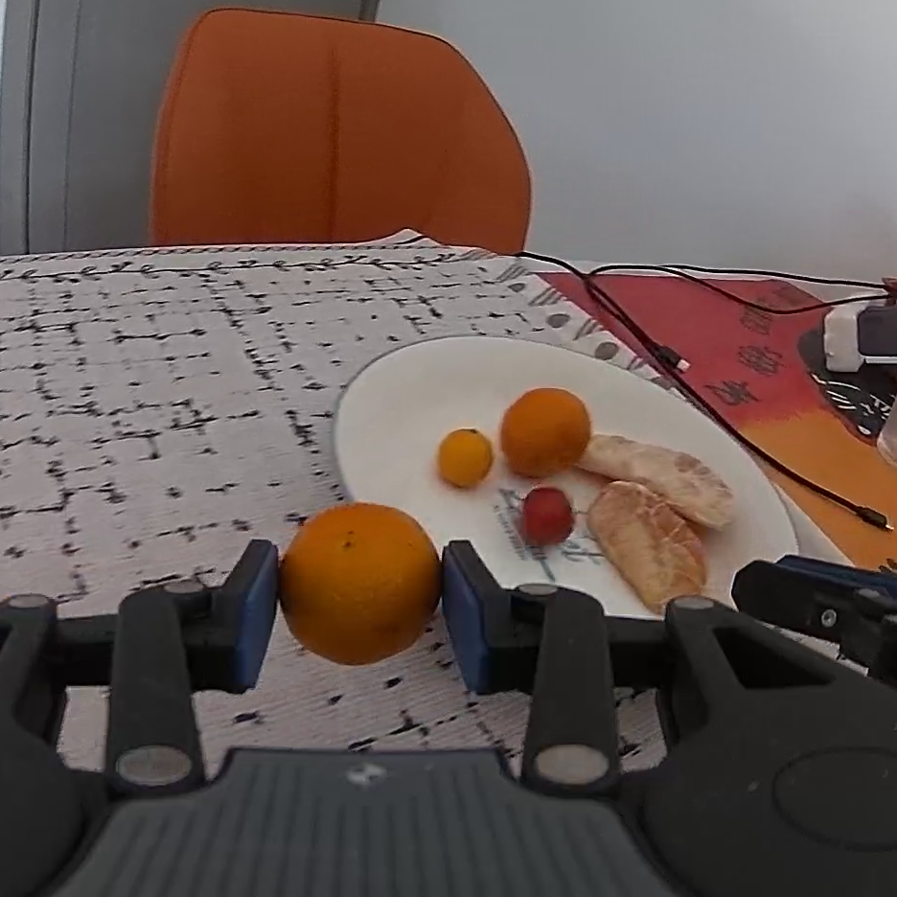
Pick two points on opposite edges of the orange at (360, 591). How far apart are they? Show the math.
Real span ≈ 3.5 cm
Opposite edges: (360, 502), (360, 665)
Apparent span = 665 − 502 = 163 px
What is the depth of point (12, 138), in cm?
138.8
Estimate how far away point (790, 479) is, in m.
0.390
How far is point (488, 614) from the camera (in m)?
0.111
